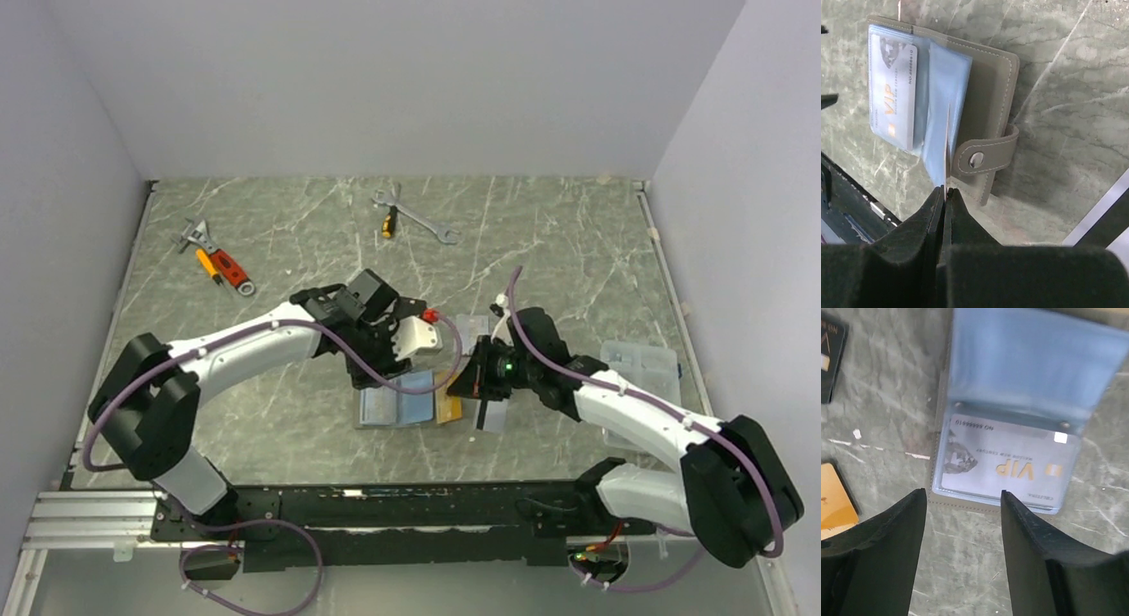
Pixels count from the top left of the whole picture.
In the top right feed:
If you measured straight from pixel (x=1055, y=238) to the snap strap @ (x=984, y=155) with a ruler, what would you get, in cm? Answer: about 7.7cm
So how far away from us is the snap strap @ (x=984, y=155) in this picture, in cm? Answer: about 16.2cm
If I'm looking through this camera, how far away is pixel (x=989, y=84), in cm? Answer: about 17.6cm
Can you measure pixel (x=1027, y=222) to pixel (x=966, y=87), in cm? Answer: about 10.0cm
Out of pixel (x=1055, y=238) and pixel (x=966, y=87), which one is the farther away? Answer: pixel (x=1055, y=238)
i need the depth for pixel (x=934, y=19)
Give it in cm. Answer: about 20.9cm
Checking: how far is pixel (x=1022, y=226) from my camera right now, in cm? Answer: about 20.9cm
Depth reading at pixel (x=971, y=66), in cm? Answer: about 17.9cm
